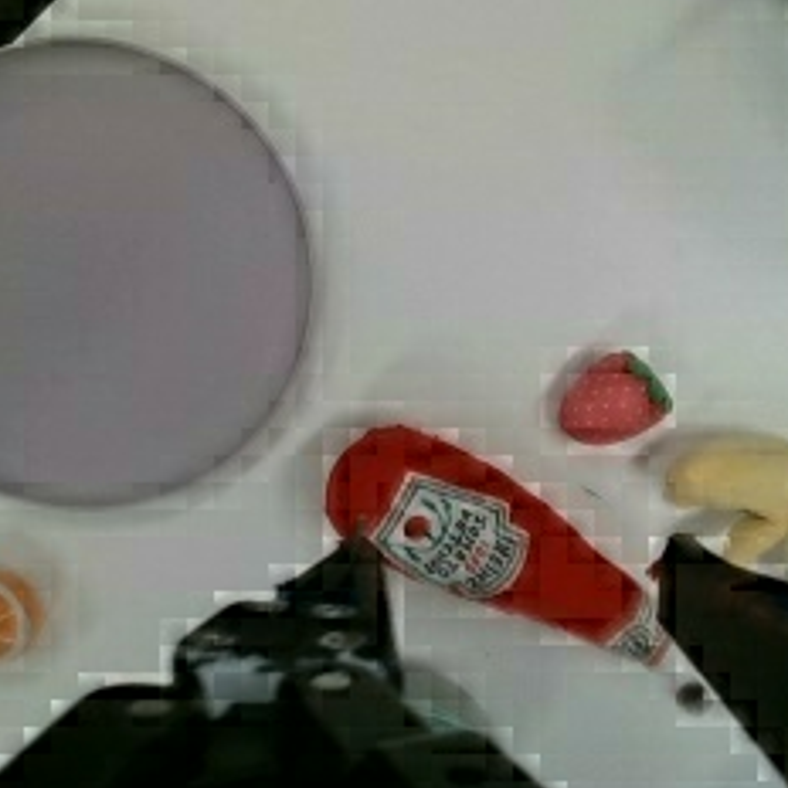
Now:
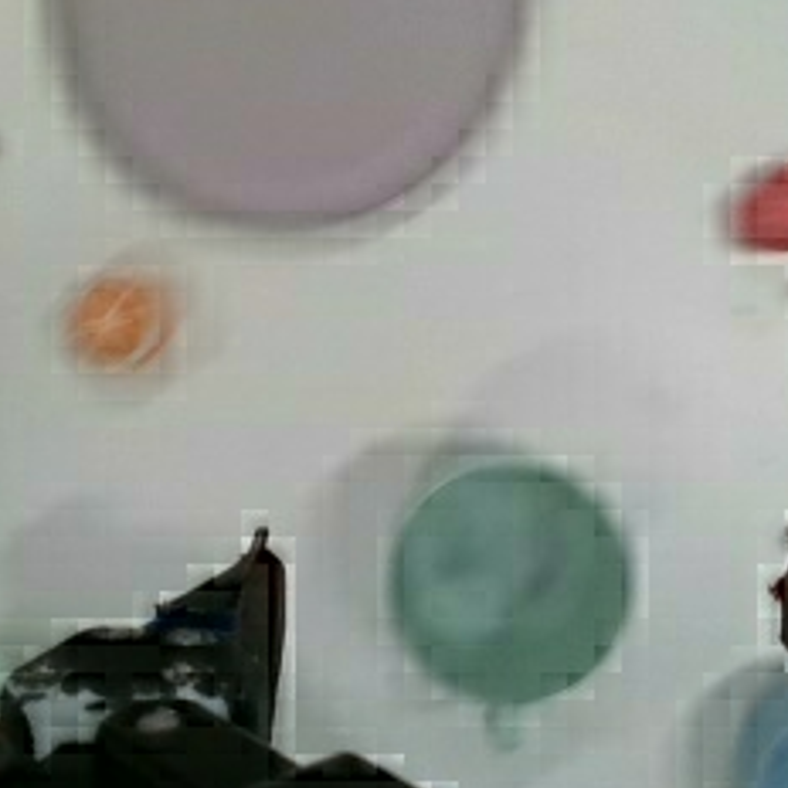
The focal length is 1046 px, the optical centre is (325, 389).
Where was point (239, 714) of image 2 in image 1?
on the gripper
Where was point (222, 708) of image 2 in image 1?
on the gripper
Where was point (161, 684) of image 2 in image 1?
on the gripper
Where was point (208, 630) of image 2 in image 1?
on the gripper
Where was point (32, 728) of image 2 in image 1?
on the gripper
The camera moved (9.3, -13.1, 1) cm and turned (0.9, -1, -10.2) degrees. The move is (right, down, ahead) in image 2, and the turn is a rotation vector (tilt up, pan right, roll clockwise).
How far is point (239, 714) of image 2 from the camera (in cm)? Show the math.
In image 1: it moves with the camera, so can't triangulate
Estimated depth ≈ 11.2 cm
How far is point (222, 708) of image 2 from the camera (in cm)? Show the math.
In image 1: it moves with the camera, so can't triangulate
Estimated depth ≈ 10.9 cm
